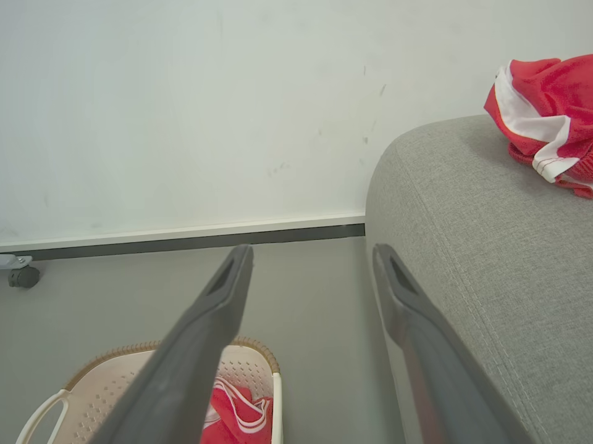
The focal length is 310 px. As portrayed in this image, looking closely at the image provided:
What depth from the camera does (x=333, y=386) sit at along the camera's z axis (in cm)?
47.9

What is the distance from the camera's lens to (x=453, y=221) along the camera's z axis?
27.0 cm

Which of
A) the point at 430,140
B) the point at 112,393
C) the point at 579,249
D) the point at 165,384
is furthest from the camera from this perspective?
the point at 112,393

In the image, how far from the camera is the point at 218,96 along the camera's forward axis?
1.918ft

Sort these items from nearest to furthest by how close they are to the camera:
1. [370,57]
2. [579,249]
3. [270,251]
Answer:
[579,249] → [370,57] → [270,251]

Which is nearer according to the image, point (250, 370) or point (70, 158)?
point (250, 370)

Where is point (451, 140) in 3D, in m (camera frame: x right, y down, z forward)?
(0.195, -0.102, 0.365)

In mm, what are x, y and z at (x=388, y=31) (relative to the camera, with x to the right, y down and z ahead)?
(152, -314, 497)

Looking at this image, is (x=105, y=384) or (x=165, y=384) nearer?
(x=165, y=384)

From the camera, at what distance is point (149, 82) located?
0.581 meters

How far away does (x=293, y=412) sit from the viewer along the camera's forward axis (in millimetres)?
462

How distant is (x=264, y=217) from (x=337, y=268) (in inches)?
8.49

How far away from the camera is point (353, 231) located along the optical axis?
0.730 m

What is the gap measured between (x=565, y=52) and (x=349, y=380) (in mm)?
680

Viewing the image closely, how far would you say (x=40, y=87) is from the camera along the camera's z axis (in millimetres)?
601

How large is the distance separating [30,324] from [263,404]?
635 millimetres

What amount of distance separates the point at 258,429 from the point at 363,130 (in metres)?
0.539

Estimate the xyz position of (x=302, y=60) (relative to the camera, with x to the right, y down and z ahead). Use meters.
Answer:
(0.012, -0.279, 0.536)

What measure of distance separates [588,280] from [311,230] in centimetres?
58.5

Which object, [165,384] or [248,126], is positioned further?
[248,126]

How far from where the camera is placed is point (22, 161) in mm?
698

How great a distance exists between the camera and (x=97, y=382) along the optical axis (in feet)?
1.400

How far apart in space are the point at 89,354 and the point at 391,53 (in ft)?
2.662
